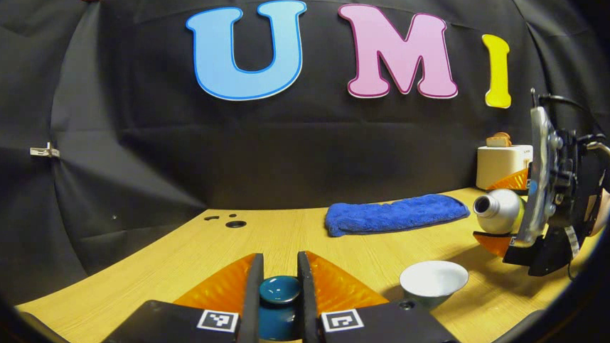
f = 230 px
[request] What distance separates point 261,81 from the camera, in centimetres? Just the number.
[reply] 54.1
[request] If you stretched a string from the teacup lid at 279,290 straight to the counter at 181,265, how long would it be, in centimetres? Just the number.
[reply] 31.1
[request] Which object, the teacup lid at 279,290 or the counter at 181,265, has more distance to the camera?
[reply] counter
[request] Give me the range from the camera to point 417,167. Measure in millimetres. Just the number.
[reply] 659
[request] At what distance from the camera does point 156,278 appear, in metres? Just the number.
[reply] 0.264
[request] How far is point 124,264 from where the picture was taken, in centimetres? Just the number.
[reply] 27.9
